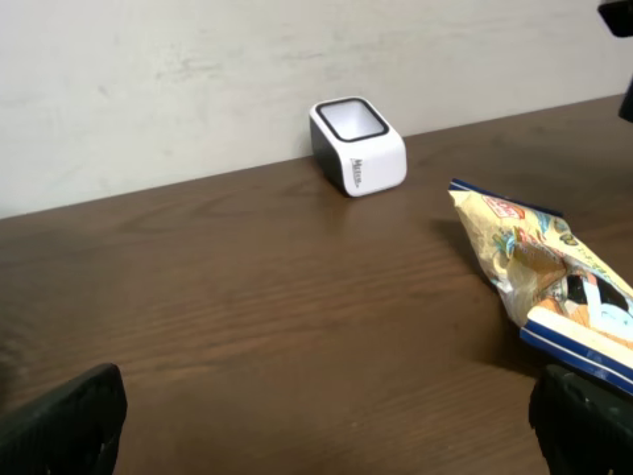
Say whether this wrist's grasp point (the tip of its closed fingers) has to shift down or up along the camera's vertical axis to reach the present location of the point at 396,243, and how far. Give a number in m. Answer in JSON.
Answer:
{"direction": "up", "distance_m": 0.028}

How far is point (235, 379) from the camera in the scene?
0.302 m

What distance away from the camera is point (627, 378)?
0.823 feet

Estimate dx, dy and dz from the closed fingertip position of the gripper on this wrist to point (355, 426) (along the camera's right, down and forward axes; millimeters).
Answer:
(23, 84, 170)

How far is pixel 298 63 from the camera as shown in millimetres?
568

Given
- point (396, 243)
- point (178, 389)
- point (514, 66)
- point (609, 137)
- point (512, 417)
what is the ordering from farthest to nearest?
point (514, 66) > point (609, 137) > point (396, 243) > point (178, 389) > point (512, 417)

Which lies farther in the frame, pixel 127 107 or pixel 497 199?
pixel 127 107

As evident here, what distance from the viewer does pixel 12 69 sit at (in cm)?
46.6

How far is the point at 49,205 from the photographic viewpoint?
54.6 centimetres

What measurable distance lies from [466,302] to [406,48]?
41.2 centimetres

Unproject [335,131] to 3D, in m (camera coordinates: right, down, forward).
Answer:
(0.023, -0.127, 0.513)

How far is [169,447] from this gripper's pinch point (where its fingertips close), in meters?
0.212

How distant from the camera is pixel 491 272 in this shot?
1.121 feet

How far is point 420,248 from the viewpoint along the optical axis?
1.386ft

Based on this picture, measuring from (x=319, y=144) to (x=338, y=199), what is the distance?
0.078 metres

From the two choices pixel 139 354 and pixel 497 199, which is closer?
pixel 139 354

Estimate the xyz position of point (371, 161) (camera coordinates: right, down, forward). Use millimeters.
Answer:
(64, -88, 497)

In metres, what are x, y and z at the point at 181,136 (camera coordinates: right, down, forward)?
(-0.176, -0.132, 0.562)

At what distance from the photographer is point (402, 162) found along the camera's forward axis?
51.4 cm

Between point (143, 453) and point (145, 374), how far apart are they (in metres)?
0.063

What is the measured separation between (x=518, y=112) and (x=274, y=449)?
697 millimetres

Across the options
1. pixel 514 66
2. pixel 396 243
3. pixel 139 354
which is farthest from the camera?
pixel 514 66

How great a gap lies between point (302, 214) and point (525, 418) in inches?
12.06

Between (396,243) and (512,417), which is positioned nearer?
(512,417)

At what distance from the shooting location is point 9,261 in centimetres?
44.8

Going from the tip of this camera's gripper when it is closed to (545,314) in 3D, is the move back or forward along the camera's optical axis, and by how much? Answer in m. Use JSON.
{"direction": "forward", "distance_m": 0.167}

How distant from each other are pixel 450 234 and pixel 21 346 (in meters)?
0.396
